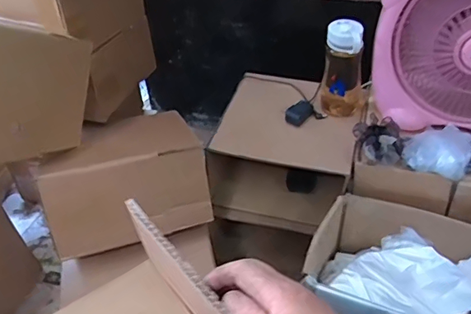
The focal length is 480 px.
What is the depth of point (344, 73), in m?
0.82
